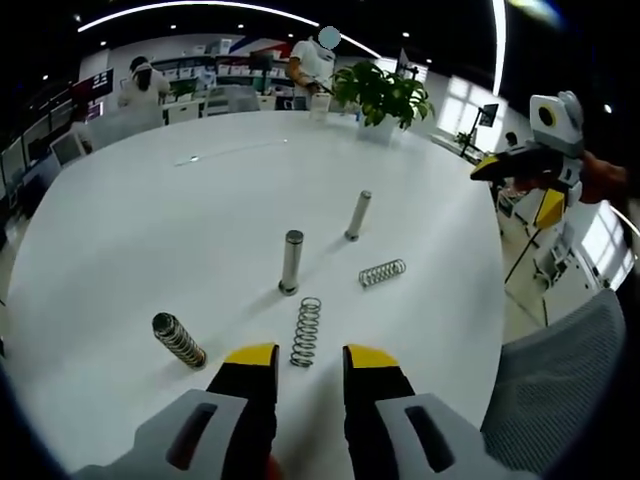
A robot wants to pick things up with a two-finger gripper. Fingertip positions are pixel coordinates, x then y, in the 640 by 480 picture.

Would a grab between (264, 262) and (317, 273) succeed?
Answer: Yes

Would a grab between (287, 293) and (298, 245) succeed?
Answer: Yes

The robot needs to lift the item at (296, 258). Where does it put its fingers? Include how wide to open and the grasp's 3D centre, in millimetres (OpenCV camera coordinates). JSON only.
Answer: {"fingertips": [[268, 262], [313, 270]], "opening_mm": 34, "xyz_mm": [-18, 12, 156]}

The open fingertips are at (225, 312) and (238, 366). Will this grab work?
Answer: No

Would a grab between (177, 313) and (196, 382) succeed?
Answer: Yes

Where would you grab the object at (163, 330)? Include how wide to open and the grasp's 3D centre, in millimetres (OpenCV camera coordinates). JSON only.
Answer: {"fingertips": [[164, 367], [203, 326]], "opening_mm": 37, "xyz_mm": [-76, 56, 96]}

